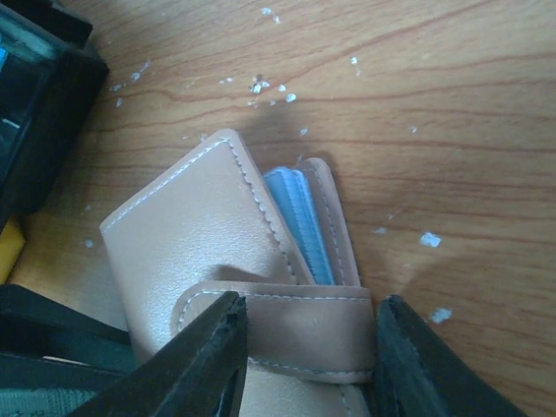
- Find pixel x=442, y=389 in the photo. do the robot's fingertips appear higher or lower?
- Higher
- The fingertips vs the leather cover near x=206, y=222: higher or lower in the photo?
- Lower
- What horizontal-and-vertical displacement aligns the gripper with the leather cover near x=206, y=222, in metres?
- Left by 0.031 m, up by 0.011 m
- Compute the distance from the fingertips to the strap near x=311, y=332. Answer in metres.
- Approx. 0.008 m
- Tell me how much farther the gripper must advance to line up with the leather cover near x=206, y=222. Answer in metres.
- Approx. 0.022 m
